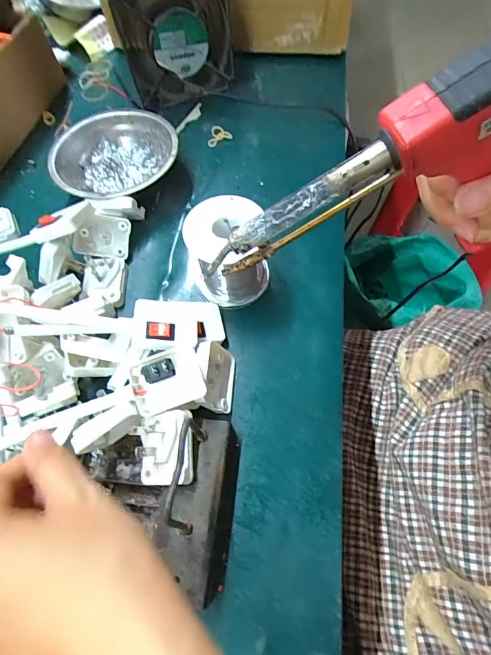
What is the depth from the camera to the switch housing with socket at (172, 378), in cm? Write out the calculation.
Opposite edges: (132, 392), (201, 370)
Real size across the view ≈ 5.0 cm
Apparent size = sqrt((201 - 132)^2 + (392 - 370)^2) = 72 px
Focal length ≈ 390 px
Distance = focal length * real size / apparent size = 390 * 5.0 / 72 = 27.1 cm
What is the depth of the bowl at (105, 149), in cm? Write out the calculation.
Opposite edges: (47, 166), (179, 142)
Real size across the view ≈ 13.8 cm
Apparent size = sqrt((179 - 47)^2 + (166 - 142)^2) = 134 px
Distance = focal length * real size / apparent size = 390 * 13.8 / 134 = 40.2 cm
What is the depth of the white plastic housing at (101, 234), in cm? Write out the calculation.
Opposite edges: (73, 234), (129, 242)
Real size across the view ≈ 5.3 cm
Apparent size = sqrt((129 - 73)^2 + (242 - 234)^2) = 57 px
Distance = focal length * real size / apparent size = 390 * 5.3 / 57 = 36.3 cm
